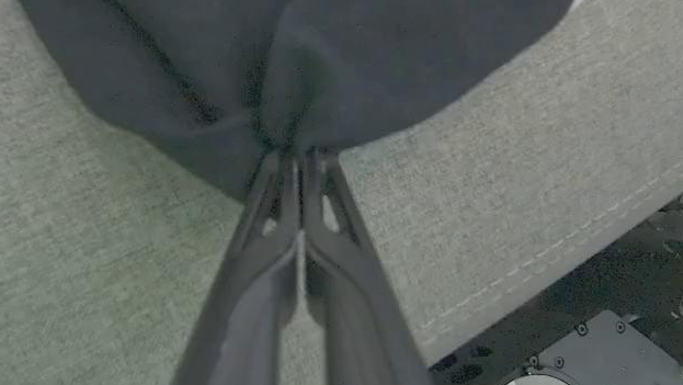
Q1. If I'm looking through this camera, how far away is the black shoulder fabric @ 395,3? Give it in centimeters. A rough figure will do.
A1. 13

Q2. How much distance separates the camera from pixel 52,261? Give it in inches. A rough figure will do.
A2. 4

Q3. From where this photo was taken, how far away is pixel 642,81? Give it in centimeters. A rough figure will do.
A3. 18

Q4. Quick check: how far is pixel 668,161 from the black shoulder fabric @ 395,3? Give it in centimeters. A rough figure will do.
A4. 12

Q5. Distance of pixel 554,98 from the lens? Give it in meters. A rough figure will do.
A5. 0.17

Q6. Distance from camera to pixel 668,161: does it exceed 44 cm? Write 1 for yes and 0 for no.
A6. 0

